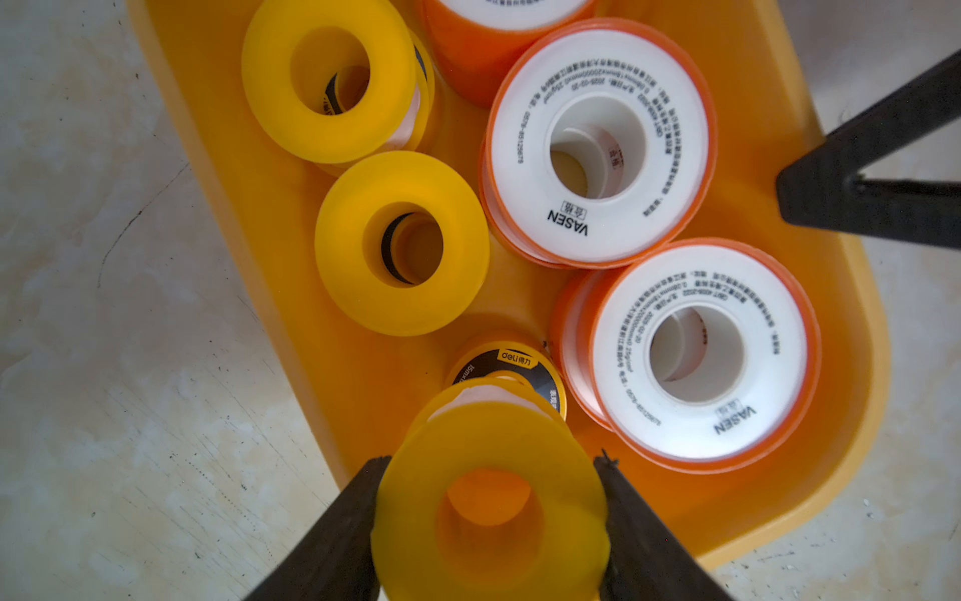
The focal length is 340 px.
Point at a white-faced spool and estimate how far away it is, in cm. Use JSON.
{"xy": [602, 113], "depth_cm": 11.0}
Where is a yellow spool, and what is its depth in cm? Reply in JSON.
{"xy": [402, 182], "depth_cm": 10.9}
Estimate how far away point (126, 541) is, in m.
0.165
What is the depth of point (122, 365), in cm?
16.0
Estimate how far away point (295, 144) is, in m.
0.109
